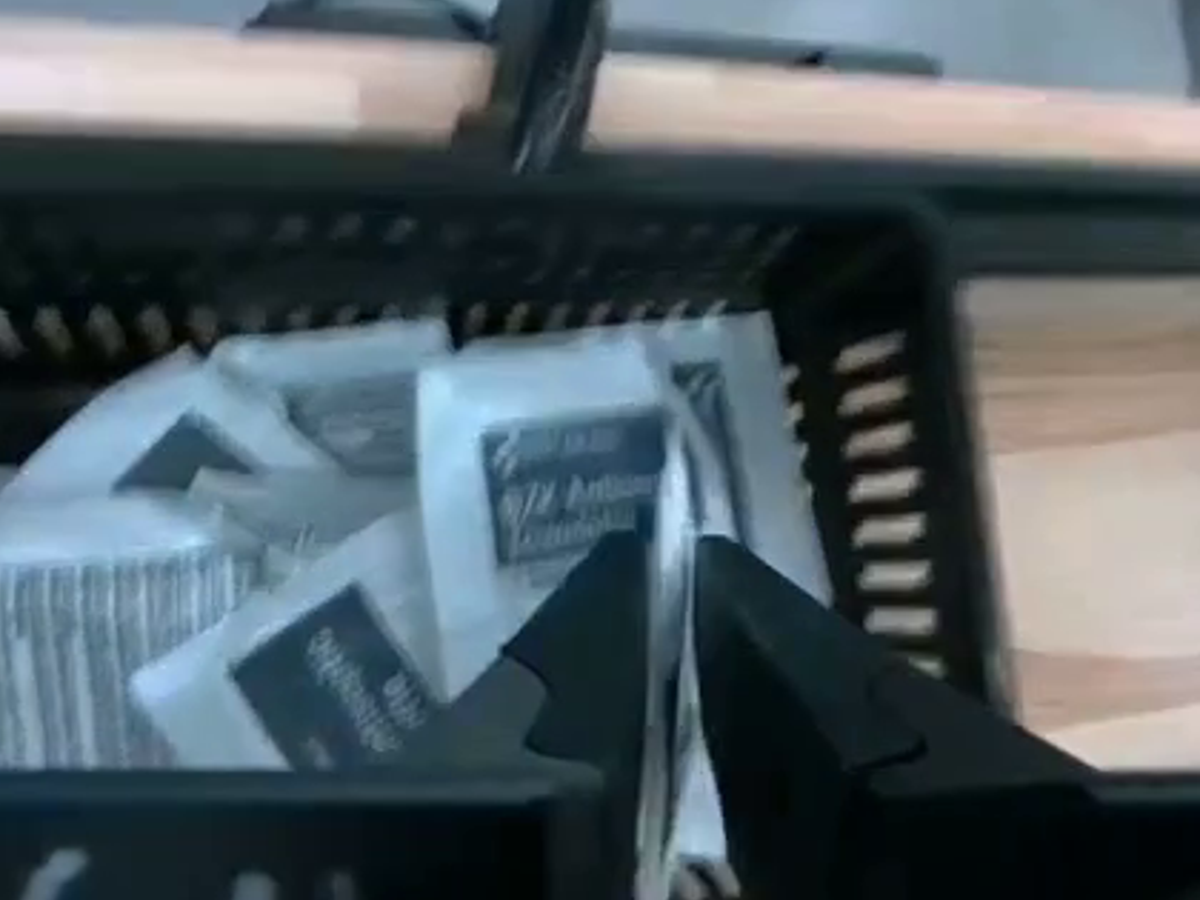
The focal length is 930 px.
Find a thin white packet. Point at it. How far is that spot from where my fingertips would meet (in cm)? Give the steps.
Where the fingertips would meet: pixel (680, 588), depth ≈ 11.0 cm
Thin white packet: pixel (178, 421), depth ≈ 14.0 cm
Forward = object depth - fingertip depth = 14.0 - 11.0 = 3.0 cm
Right of the fingertips ≈ -7.3 cm
Down from the fingertips ≈ -2.0 cm
Distance = √(forward² + right² + down²) = √(3.0² + (-7.3)² + (-2.0)²) = 8.1 cm
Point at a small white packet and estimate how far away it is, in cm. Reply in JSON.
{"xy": [70, 587], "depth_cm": 13.0}
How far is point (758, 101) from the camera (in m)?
0.181
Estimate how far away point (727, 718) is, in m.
0.085
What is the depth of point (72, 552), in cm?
13.1
